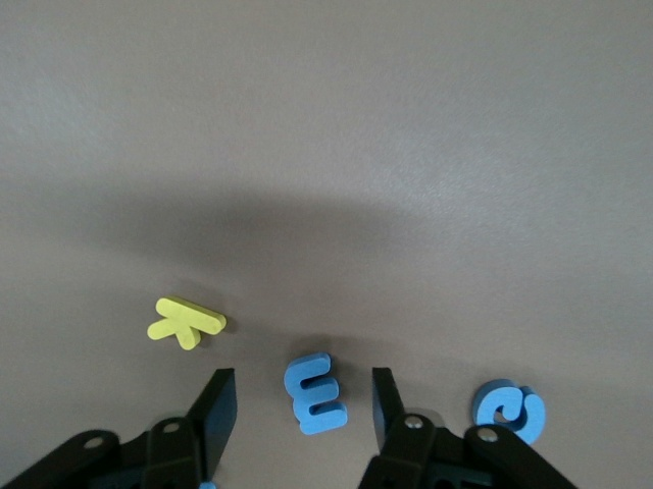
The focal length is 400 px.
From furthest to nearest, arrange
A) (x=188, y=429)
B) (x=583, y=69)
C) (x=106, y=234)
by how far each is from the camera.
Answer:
1. (x=106, y=234)
2. (x=583, y=69)
3. (x=188, y=429)

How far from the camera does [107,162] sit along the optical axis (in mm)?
190

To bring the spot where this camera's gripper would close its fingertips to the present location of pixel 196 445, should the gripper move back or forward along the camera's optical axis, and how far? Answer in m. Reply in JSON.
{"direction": "back", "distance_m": 0.052}

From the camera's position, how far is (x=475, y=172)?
0.18 m

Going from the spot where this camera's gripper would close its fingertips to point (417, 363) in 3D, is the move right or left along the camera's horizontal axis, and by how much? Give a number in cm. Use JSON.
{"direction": "right", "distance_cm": 5.4}

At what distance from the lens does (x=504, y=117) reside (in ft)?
0.58

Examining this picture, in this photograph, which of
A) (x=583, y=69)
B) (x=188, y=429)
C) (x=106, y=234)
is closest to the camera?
(x=188, y=429)

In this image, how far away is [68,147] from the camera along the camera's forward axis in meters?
0.19

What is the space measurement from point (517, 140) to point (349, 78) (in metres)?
0.08

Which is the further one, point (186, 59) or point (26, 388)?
point (26, 388)

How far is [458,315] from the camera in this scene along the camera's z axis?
0.615ft

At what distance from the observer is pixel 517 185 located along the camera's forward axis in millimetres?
180

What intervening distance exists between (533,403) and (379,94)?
6.32 inches

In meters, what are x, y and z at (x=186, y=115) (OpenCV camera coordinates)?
(-0.067, -0.062, 0.185)

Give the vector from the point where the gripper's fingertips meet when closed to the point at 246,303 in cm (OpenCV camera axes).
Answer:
(-2.9, -3.2, 2.9)

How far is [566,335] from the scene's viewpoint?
185 mm

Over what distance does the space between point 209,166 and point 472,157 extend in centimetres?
12.3

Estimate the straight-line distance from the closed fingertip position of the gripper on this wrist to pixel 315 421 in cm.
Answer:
3.7

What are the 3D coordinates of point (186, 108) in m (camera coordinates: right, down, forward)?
(-0.067, -0.065, 0.185)

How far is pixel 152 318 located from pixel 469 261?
15.7 centimetres

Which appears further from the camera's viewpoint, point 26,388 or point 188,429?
point 26,388

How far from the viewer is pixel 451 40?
0.17m

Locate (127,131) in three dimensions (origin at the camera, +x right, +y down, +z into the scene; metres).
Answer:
(-0.097, -0.055, 0.188)

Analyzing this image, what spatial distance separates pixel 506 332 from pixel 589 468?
0.08 meters

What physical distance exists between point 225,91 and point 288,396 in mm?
151

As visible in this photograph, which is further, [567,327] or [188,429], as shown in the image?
[567,327]

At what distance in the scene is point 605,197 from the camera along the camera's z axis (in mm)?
178
